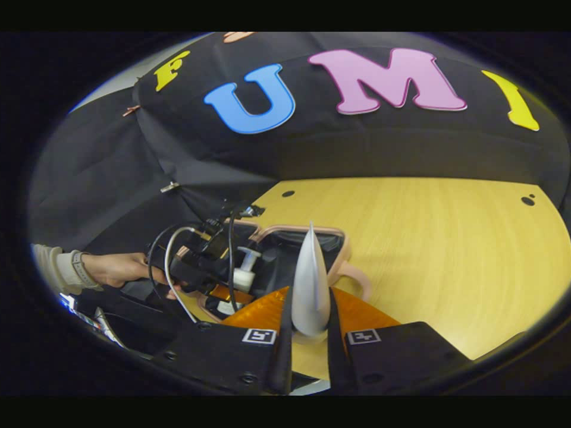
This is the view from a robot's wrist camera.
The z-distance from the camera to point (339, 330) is 2.9 in.
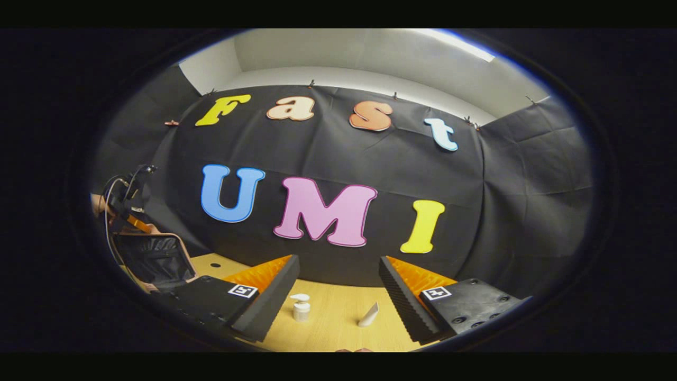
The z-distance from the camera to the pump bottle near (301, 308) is 15.0 in.
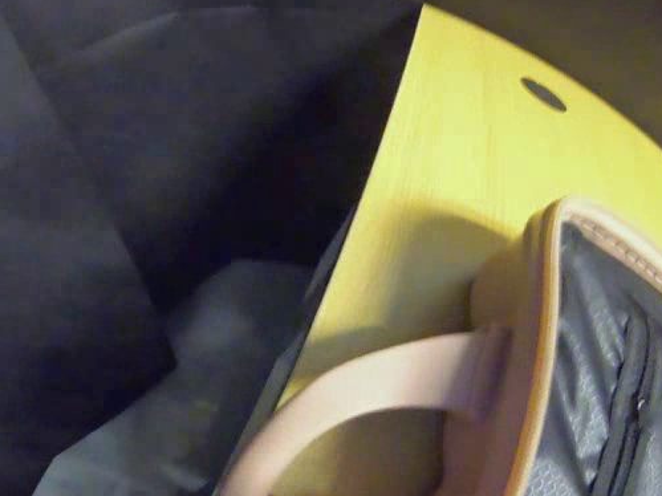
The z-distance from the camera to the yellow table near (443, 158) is 10.5 in.
